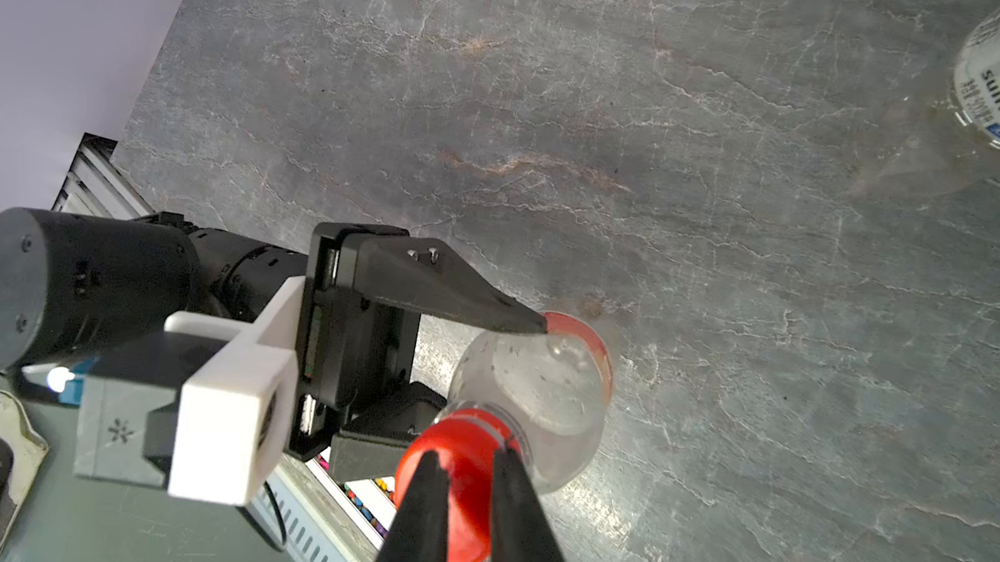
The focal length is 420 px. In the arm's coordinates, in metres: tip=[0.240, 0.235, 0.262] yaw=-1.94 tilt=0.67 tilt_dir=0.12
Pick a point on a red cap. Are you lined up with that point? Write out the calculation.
Red cap: pixel (466, 497)
Spot straight below the gripper: (467, 477)
Error right in the picture ≈ 0.000 m
Error up in the picture ≈ -0.003 m
Picture right, in the arm's axes = (cos(yaw), sin(yaw)) = (cos(-1.94), sin(-1.94)) = (-0.361, -0.933)
Picture up, in the arm's axes = (-sin(yaw), cos(yaw)) = (0.933, -0.361)
Move = error right * picture right + error up * picture up = 0.000 * (-0.361, -0.933) + (-0.003) * (0.933, -0.361) = (-0.003, 0.001) m
Target = tip + move = (0.240, 0.235) + (-0.003, 0.001) = (0.237, 0.236) m
Length of the move = sqrt((-0.003)^2 + 0.001^2) = 0.003 m
Lined up (within 0.02 m)? 0.003 < 0.02, so yes
